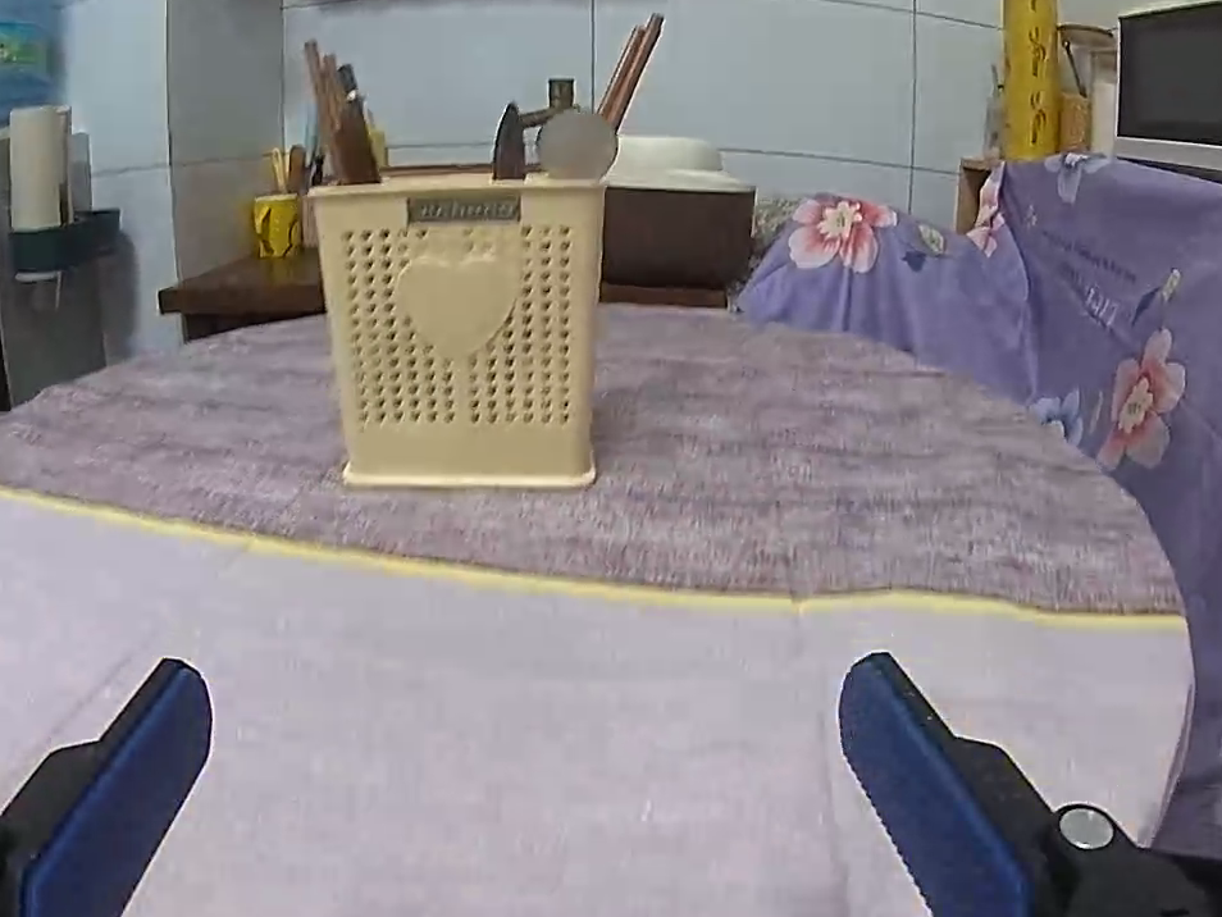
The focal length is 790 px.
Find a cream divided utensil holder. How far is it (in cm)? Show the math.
Location: (461, 284)
Edges: (329, 328), (593, 331)
Size in the image = √((593 - 329)² + (331 - 328)²) = 264 px
Real size ≈ 12.9 cm
Depth = focal length × real size / size in the image = 790 × 12.9 / 264 = 38.6 cm
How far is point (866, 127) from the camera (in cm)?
124.7
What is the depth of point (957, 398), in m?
0.520
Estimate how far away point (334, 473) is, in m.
0.424
